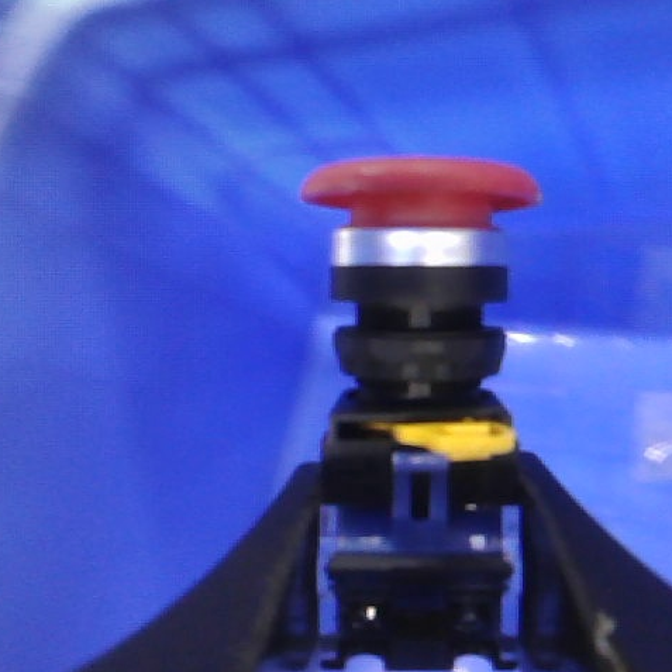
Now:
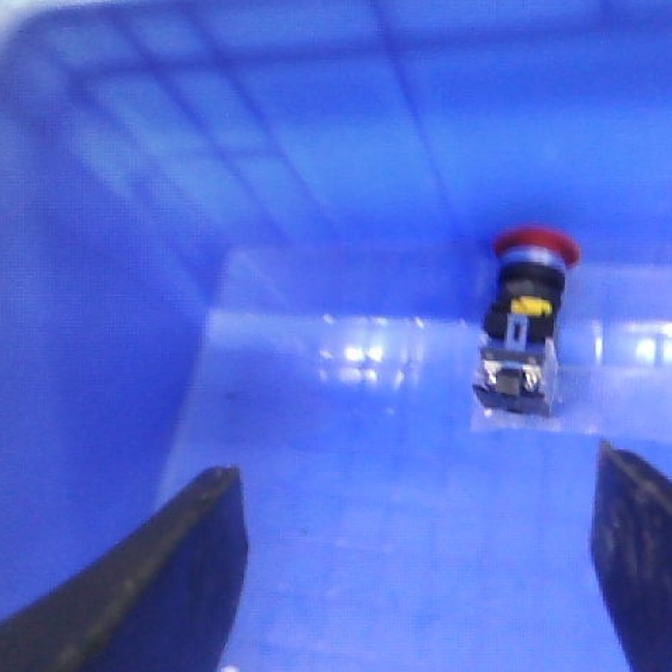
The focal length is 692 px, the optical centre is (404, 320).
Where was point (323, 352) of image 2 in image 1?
hidden
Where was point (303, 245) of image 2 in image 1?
hidden
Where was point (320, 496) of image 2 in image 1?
hidden
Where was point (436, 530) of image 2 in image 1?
hidden
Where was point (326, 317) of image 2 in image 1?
hidden
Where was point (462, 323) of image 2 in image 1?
[618, 328]
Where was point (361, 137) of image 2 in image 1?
[483, 119]
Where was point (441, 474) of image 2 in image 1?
hidden
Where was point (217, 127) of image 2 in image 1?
[306, 121]
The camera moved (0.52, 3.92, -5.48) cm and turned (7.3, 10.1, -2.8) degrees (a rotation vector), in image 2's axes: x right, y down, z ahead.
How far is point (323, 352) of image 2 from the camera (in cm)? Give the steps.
Same point in image 1: hidden, so can't triangulate
Depth ≈ 34.2 cm
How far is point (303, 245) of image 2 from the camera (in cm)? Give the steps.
Same point in image 1: hidden, so can't triangulate
Depth ≈ 36.5 cm
